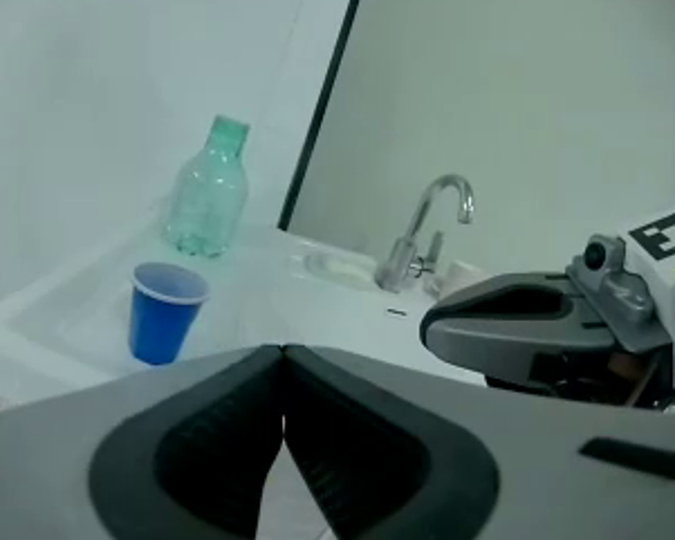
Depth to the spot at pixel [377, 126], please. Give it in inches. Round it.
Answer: Looks like 32 in.
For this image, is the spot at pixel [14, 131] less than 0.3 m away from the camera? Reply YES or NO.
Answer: NO
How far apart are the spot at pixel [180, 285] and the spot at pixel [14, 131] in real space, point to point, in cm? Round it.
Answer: I get 72 cm.
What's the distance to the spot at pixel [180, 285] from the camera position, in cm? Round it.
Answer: Close to 30 cm.
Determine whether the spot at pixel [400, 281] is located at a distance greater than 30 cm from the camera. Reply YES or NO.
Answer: YES
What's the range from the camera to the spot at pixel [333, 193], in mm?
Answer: Around 838 mm.
